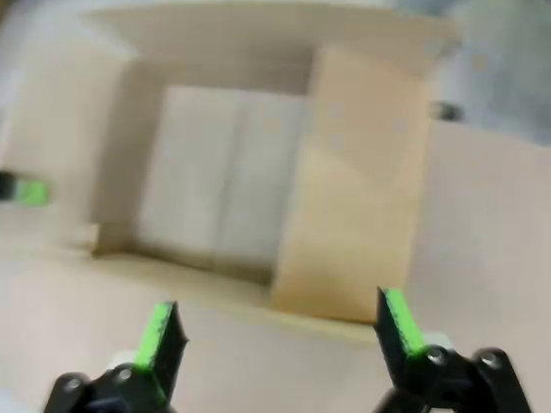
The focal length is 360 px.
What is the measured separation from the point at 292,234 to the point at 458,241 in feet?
0.773

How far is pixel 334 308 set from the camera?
1.057 ft

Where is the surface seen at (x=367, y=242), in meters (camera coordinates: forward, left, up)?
(0.326, -0.085, -0.033)

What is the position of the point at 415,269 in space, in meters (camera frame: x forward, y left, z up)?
(0.423, -0.175, -0.077)

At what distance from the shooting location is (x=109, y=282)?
1.647 ft

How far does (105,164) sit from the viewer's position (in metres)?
0.430

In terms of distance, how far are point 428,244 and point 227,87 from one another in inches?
13.48

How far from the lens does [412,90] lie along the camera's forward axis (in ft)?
1.077

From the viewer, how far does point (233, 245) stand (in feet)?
1.539

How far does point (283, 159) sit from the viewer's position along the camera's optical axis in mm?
469

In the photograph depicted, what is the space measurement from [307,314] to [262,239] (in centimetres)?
15.6

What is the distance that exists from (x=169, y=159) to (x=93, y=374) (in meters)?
0.368

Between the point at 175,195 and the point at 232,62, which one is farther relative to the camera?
the point at 175,195

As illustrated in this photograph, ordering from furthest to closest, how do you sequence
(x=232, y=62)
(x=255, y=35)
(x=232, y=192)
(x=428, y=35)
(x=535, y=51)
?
(x=535, y=51), (x=232, y=192), (x=232, y=62), (x=255, y=35), (x=428, y=35)

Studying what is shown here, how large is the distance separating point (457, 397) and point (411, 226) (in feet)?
0.818

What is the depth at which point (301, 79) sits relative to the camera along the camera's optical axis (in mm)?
423

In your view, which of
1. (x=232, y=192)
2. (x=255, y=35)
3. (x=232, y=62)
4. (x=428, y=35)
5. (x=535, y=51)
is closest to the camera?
(x=428, y=35)

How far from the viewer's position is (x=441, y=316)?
16.13 inches

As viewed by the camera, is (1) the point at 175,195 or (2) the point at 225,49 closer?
(2) the point at 225,49

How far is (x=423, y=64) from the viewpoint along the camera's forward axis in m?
0.302

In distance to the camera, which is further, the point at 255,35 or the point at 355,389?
the point at 355,389

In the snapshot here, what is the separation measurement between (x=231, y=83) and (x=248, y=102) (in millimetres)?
36

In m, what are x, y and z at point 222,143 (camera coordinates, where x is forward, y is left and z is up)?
(0.491, 0.072, 0.087)
